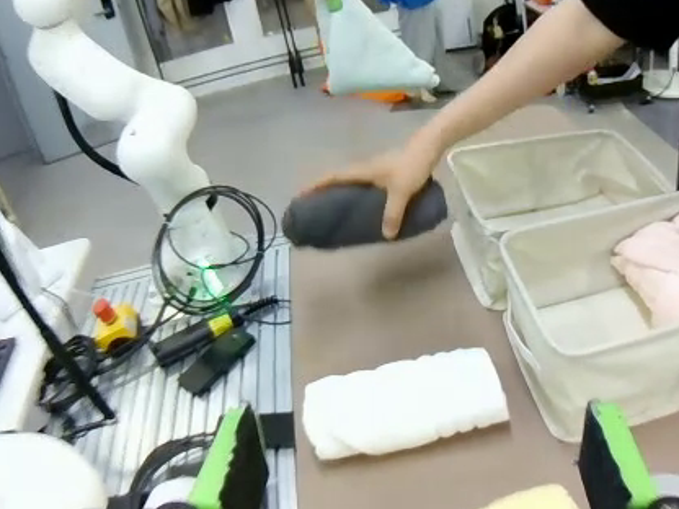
the white towel located at <403, 405> camera range	60.4 cm
width across the white towel located at <403, 405>	9.5 cm
est. length of the white towel located at <403, 405>	21.2 cm
the pink towel located at <658, 263> camera range	69.2 cm
measured distance the white towel located at <403, 405> to the pink towel located at <658, 263>	35.2 cm
